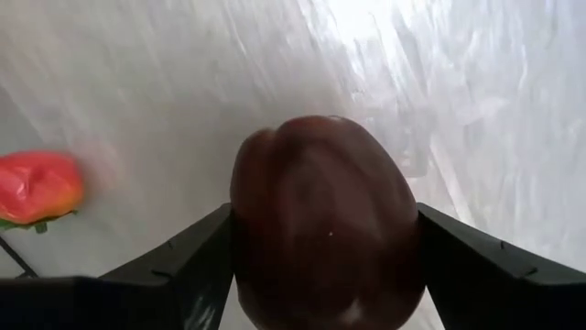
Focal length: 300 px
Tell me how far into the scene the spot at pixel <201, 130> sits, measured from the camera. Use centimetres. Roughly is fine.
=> I'd say 14 centimetres.
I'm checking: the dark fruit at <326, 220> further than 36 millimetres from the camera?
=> yes
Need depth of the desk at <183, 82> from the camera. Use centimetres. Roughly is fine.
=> Estimated at 13 centimetres.
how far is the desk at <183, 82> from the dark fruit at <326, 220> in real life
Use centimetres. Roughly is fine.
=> Just about 9 centimetres.
